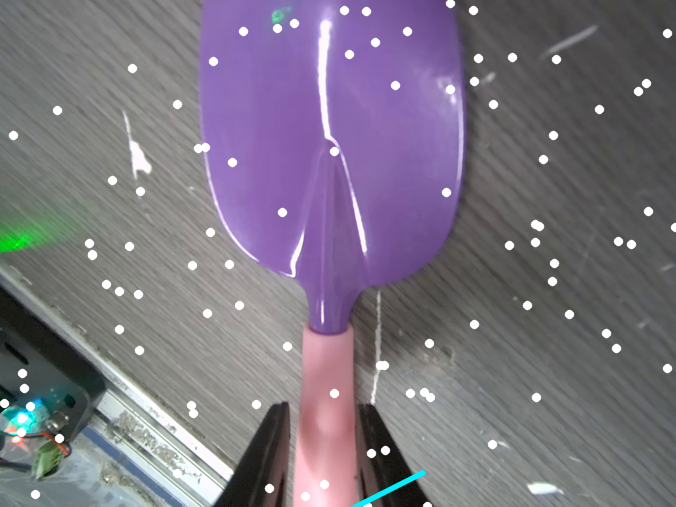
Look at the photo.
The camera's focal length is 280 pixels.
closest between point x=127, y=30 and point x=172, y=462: Point x=127, y=30
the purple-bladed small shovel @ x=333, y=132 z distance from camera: 7.7 centimetres
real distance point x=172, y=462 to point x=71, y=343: 8.3 centimetres
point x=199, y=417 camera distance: 14.3 centimetres
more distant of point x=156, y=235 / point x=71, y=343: Point x=71, y=343
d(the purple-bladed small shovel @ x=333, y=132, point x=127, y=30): 7.0 centimetres
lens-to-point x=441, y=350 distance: 9.9 centimetres
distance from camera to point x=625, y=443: 9.7 centimetres
